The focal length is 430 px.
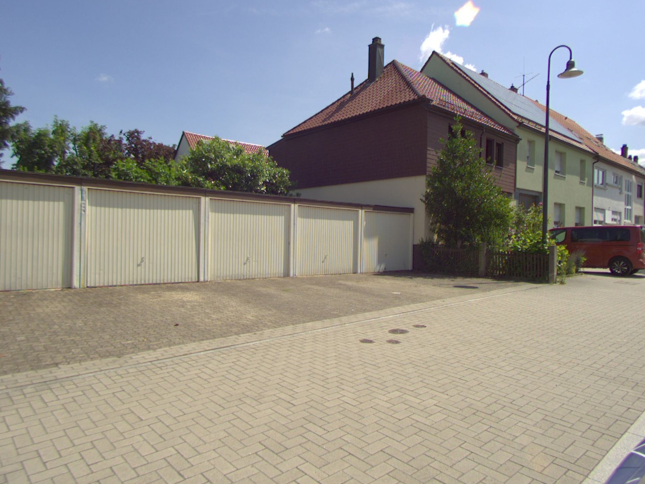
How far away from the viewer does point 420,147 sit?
1687cm

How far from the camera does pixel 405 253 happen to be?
1694 centimetres

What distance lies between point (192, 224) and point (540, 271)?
10.6m

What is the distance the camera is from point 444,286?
37.9 feet

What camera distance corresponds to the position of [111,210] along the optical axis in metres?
9.65

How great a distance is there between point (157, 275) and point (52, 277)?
88.5 inches

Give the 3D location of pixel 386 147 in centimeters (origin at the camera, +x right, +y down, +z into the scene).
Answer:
(266, -377, 1812)

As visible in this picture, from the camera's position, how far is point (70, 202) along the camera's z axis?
9.07 metres

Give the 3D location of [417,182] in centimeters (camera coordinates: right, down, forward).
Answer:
(368, -225, 1714)

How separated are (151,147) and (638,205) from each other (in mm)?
39496

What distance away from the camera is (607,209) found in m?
31.7

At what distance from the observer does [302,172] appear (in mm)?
22223

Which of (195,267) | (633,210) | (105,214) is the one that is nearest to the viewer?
(105,214)

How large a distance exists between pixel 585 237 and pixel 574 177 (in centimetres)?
1081

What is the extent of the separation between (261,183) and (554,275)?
449 inches

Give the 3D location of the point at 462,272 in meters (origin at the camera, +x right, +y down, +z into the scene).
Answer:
(4.96, 1.02, 15.71)

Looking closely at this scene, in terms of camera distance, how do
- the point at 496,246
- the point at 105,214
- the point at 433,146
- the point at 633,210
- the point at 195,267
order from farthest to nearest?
the point at 633,210, the point at 433,146, the point at 496,246, the point at 195,267, the point at 105,214

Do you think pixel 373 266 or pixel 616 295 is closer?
pixel 616 295

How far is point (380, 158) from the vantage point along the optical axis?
1837 cm

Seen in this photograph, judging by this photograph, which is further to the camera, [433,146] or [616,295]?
[433,146]

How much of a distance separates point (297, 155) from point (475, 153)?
384 inches

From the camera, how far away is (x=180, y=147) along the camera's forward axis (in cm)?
3375
